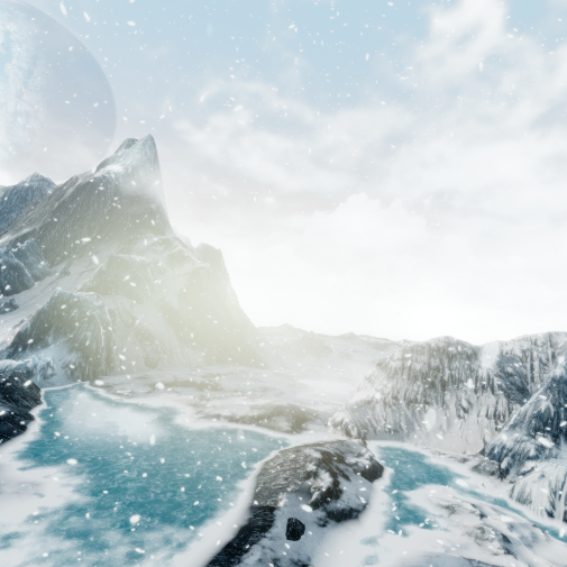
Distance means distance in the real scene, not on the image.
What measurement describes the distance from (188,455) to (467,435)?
1297cm

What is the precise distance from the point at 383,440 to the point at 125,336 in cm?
2289

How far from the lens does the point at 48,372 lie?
73.8 feet

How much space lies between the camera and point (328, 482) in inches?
427

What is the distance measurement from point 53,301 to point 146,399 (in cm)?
1266

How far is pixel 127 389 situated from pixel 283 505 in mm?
15774

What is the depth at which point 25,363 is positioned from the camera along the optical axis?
70.4 ft

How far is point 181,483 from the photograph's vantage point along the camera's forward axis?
37.9ft

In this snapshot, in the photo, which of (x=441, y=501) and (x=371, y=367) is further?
(x=371, y=367)

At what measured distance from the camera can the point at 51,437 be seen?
14385 mm

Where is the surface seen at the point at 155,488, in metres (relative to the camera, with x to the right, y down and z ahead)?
(-3.97, 6.41, 11.08)

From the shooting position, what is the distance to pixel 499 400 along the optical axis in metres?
18.1

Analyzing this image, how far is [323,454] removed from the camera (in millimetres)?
12353

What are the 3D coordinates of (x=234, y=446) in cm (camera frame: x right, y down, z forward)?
(-210, 697, 1518)

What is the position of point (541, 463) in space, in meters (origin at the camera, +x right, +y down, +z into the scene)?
(9.04, 6.31, 12.33)

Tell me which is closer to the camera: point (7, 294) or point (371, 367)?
point (7, 294)

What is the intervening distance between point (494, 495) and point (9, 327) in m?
33.2

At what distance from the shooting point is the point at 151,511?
9.82m

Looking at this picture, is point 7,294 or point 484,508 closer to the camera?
point 484,508

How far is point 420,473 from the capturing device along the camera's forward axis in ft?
46.1

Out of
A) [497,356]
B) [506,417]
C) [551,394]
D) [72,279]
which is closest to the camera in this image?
[551,394]

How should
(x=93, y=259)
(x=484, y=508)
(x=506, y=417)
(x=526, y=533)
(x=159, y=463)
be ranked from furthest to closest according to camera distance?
(x=93, y=259)
(x=506, y=417)
(x=159, y=463)
(x=484, y=508)
(x=526, y=533)

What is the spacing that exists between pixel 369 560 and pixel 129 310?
97.6 feet
